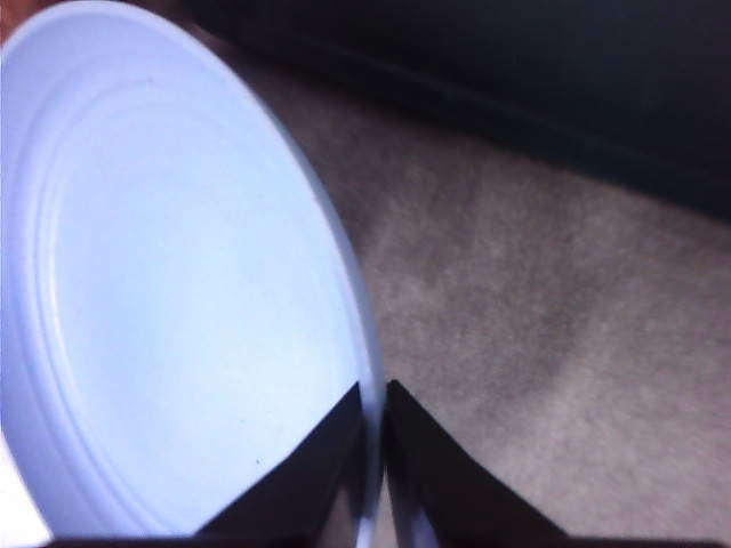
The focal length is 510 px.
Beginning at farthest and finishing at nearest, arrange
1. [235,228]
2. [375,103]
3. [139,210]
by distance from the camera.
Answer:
[375,103]
[139,210]
[235,228]

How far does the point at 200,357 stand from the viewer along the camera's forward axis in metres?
0.168

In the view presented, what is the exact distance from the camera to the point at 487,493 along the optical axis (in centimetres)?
7.4

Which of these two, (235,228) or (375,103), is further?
(375,103)

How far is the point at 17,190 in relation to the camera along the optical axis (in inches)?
7.67

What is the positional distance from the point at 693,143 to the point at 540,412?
0.325 feet

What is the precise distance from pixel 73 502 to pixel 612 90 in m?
0.248

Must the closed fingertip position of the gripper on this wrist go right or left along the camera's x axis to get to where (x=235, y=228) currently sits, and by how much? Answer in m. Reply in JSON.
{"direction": "left", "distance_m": 0.040}

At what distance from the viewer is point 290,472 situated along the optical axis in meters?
0.080

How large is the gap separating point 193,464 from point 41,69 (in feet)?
0.442

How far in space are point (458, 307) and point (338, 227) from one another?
9.8 cm

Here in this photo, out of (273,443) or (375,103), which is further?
(375,103)

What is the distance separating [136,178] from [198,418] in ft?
0.266

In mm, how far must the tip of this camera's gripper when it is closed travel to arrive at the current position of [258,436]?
54

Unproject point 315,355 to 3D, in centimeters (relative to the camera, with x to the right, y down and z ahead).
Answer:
(-1.6, 2.3, 13.9)

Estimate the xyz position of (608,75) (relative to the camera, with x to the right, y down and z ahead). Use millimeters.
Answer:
(73, -62, 162)

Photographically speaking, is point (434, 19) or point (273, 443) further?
point (434, 19)

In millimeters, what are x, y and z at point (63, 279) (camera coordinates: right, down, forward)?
(-122, 3, 203)

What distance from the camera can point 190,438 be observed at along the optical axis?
178 millimetres

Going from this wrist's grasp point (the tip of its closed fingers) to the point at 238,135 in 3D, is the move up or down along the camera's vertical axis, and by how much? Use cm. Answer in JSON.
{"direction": "up", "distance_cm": 6.5}

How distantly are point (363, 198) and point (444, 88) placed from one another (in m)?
0.050

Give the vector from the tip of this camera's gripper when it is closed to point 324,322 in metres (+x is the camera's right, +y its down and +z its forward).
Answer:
(-0.014, -0.016, 0.012)

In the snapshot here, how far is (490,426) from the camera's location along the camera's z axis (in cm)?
18.8

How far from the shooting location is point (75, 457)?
20.8cm

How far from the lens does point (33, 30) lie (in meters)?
0.141

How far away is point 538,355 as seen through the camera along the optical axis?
0.180 m

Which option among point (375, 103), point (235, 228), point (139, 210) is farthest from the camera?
point (375, 103)
